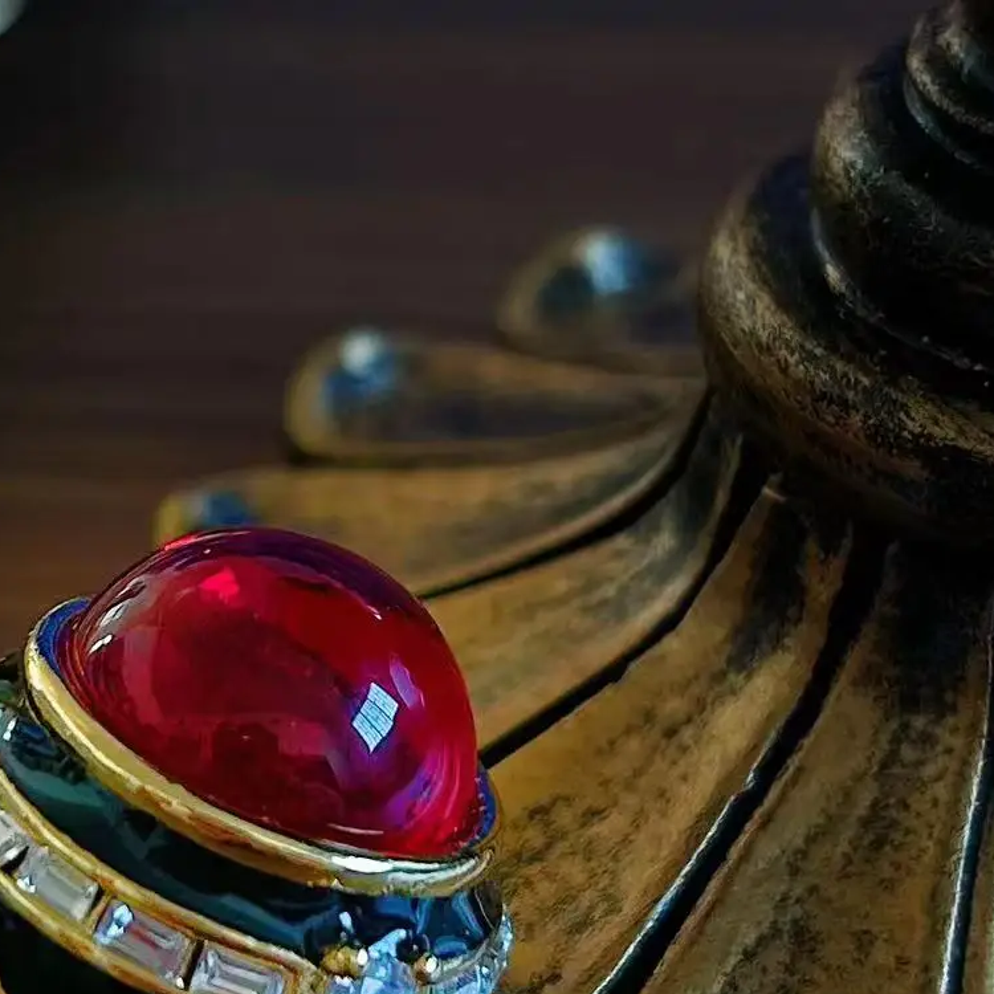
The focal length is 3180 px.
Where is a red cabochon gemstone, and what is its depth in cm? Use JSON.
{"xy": [284, 689], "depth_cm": 11.4}
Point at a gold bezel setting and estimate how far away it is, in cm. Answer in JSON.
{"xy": [227, 823], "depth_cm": 11.4}
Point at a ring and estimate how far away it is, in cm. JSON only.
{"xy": [188, 944], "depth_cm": 11.5}
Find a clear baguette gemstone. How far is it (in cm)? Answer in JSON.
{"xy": [239, 982], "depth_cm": 11.5}
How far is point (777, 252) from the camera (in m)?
0.133
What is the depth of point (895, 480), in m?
0.126
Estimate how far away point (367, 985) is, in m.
0.117
